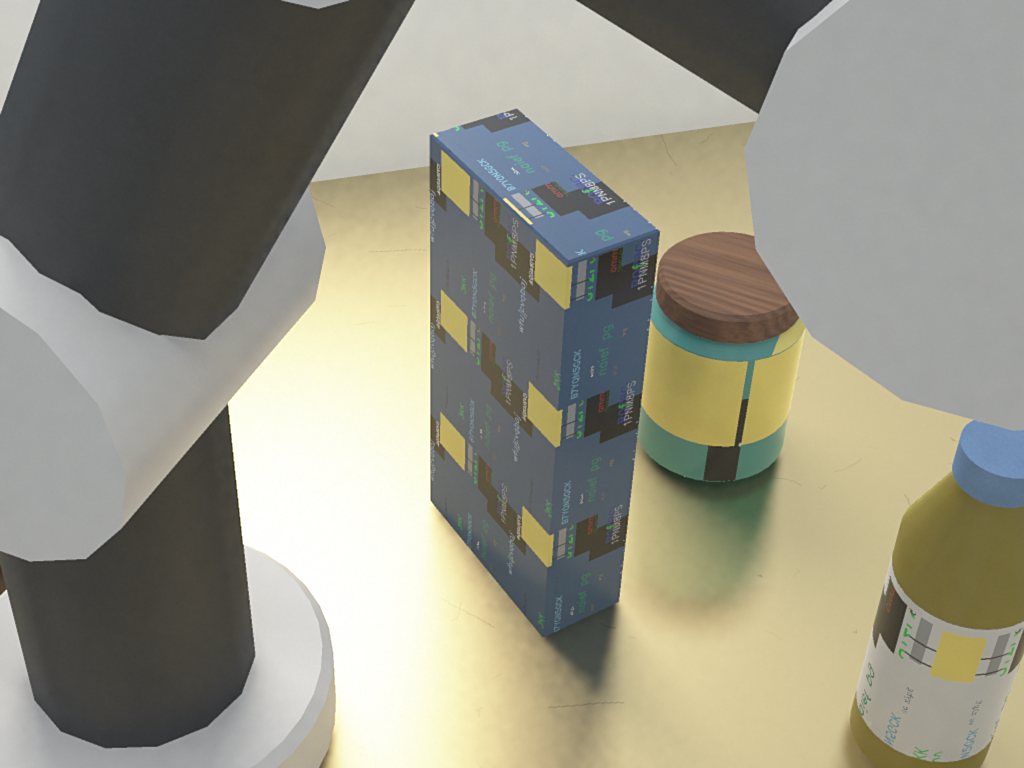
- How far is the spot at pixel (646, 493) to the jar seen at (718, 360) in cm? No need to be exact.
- Approx. 8 centimetres
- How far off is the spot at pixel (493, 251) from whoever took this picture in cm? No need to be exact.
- Approx. 58 centimetres
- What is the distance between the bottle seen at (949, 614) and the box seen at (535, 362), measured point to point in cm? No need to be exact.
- Approx. 16 centimetres
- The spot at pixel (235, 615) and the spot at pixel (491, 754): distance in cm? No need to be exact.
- Approx. 12 centimetres
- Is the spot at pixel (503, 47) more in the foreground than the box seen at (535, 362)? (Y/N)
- N
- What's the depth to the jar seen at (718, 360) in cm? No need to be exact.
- Approx. 67 centimetres
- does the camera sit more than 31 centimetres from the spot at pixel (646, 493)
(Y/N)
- Y
